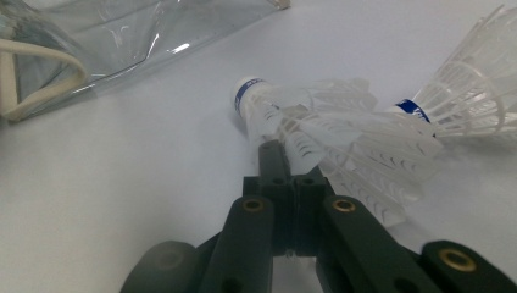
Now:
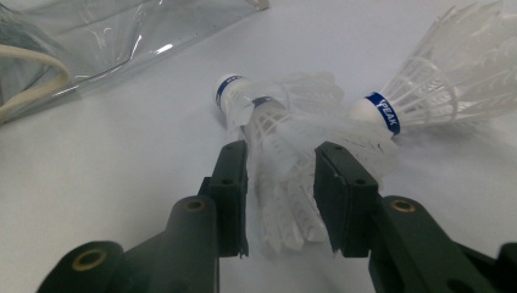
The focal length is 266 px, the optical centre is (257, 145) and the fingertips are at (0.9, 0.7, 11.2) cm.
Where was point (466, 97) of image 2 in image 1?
[514, 107]
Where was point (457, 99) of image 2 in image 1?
[505, 110]
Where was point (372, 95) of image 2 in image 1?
[404, 103]
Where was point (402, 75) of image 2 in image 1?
[440, 81]
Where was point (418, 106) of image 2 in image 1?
[456, 116]
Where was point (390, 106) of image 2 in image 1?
[425, 116]
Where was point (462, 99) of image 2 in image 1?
[510, 110]
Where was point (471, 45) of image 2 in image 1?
out of view
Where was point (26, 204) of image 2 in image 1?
[38, 205]
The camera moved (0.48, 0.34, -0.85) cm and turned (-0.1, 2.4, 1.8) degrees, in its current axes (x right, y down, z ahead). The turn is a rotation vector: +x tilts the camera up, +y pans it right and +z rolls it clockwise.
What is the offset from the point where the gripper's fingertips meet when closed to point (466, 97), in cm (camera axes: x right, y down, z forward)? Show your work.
In image 1: (514, 107)
Lens distortion: small
With the camera's turn undone = (514, 107) rotated by (0.1, -2.4, -1.8) degrees = (492, 100)
Disparity in x = 492 − 466 = 26 px
Pixels from centre = 492 − 257 = 235 px
Depth = (focal length × move right − pixels from centre × move ahead) / disparity = (266 × 0.48 − 235 × (-0.85)) / 26 = (127.68 − (-199.75)) / 26 = 327.43 / 26 = 12.6 cm
Right of the camera = (x − centre x) × depth / focal length = (466 − 257) × 12.6 / 266 = 9.9 cm
Down from the camera = (y − centre y) × depth / focal length = (97 − 145) × 12.6 / 266 = -2.3 cm
Offset = (right, down, depth) − fingertips = (9.9, -2.3, 12.6) − (0.9, 0.7, 11.2) = (9.0, -3.0, 1.4) cm
Between the fingers? no
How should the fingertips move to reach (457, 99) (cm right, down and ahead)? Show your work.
In image 1: (505, 110)
Lens distortion: small
With the camera's turn undone = (505, 110) rotated by (0.1, -2.4, -1.8) degrees = (484, 104)
Disparity in x = 484 − 457 = 27 px
Pixels from centre = 484 − 257 = 227 px
Depth = (focal length × move right − pixels from centre × move ahead) / disparity = (266 × 0.48 − 227 × (-0.85)) / 27 = (127.68 − (-192.95)) / 27 = 320.63 / 27 = 11.9 cm
Right of the camera ≈ 9.1 cm
Down from the camera ≈ -2.1 cm
Offset = (right, down, depth) − fingertips = (9.1, -2.1, 11.9) − (0.9, 0.7, 11.2) = (8.2, -2.8, 0.7) cm
Between the fingers? no
